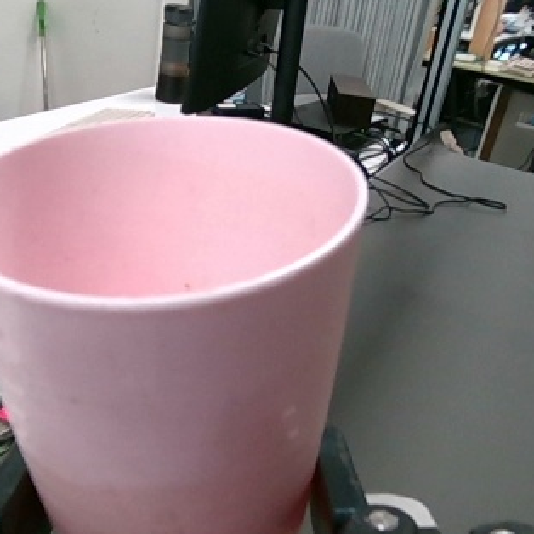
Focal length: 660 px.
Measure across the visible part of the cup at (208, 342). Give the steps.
Physical span ≈ 5.7 cm
Opposite edges: (12, 414), (351, 290)
Span in pixels = √((351 - 12)² + (414 - 290)²) = 361 px
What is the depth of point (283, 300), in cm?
8.8
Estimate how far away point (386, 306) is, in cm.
83.1
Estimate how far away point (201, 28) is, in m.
0.935
